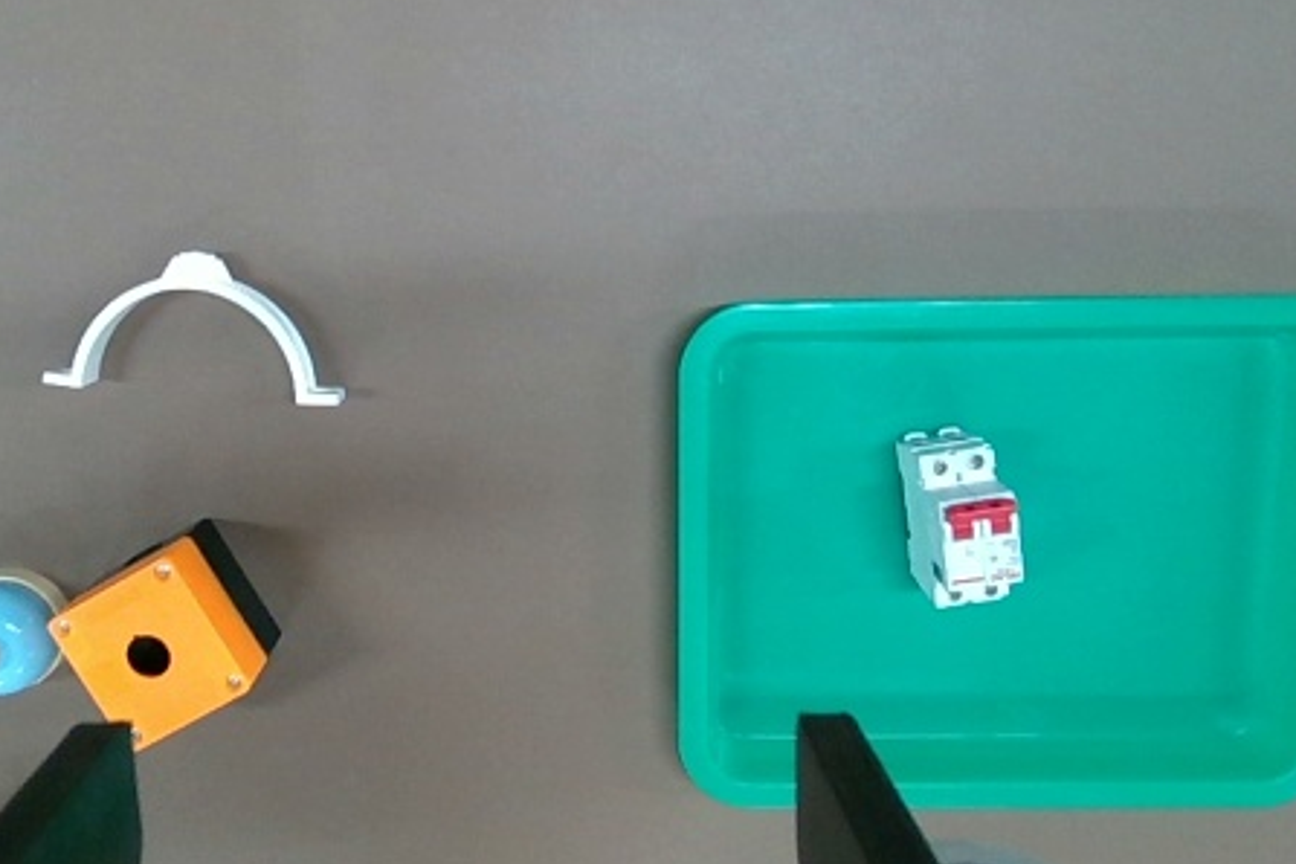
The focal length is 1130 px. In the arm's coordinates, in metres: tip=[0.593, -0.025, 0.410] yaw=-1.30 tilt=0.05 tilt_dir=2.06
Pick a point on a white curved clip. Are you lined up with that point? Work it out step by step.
White curved clip: pixel (201, 273)
Spot straight below the gripper: (554, 343)
Offset right in the image: about -0.175 m
Offset up in the image: about 0.038 m
Image right, in the arm's axes = (cos(yaw), sin(yaw)) = (cos(-1.30), sin(-1.30)) = (0.267, -0.964)
Image up, in the arm's axes = (-sin(yaw), cos(yaw)) = (0.964, 0.267)
Move = offset right * image right + offset up * image up = -0.175 * (0.267, -0.964) + 0.038 * (0.964, 0.267) = (-0.010, 0.179) m
Goal = tip + move = (0.593, -0.025) + (-0.010, 0.179) = (0.583, 0.154) m
Distance to move = sqrt((-0.010)^2 + 0.179^2) = 0.179 m
Lined up (within 0.02 m)? 0.179 >= 0.02, so no
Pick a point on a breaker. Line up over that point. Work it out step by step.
Breaker: pixel (961, 511)
Spot straight below the gripper: (554, 343)
Offset right in the image: about 0.185 m
Offset up in the image: about -0.069 m
Image right, in the arm's axes = (cos(yaw), sin(yaw)) = (cos(-1.30), sin(-1.30)) = (0.267, -0.964)
Image up, in the arm's axes = (-sin(yaw), cos(yaw)) = (0.964, 0.267)
Move = offset right * image right + offset up * image up = 0.185 * (0.267, -0.964) + (-0.069) * (0.964, 0.267) = (-0.017, -0.197) m
Goal = tip + move = (0.593, -0.025) + (-0.017, -0.197) = (0.576, -0.222) m
Distance to move = sqrt((-0.017)^2 + (-0.197)^2) = 0.198 m
Lined up already (within 0.02 m)? 0.198 >= 0.02, so no
